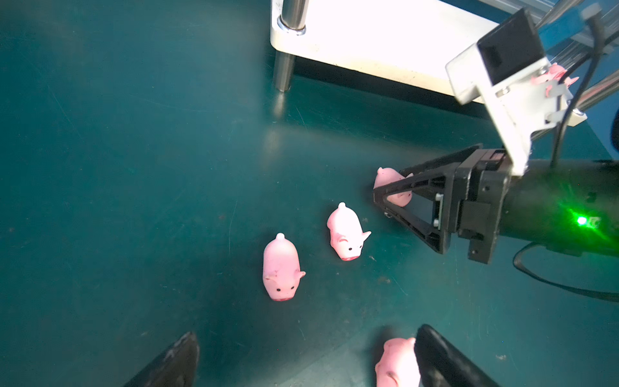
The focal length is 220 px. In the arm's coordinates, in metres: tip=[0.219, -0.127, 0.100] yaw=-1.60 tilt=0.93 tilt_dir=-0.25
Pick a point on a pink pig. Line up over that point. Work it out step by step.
Pink pig: pixel (282, 273)
Spot straight below the gripper: (271, 330)
Gap right in the image ≈ 0.003 m
Gap up in the image ≈ 0.038 m
Image right, in the arm's axes = (cos(yaw), sin(yaw)) = (cos(-1.60), sin(-1.60)) = (-0.029, -1.000)
Image up, in the arm's axes = (-sin(yaw), cos(yaw)) = (1.000, -0.029)
Move = gap right · image right + gap up · image up = 0.003 · (-0.029, -1.000) + 0.038 · (1.000, -0.029) = (0.038, -0.004) m
Goal = tip + move = (0.219, -0.127) + (0.038, -0.004) = (0.257, -0.131) m
Length of the move = √(0.038² + (-0.004)²) = 0.038 m
Lined up to begin with (within 0.02 m)? 0.038 ≥ 0.02, so no
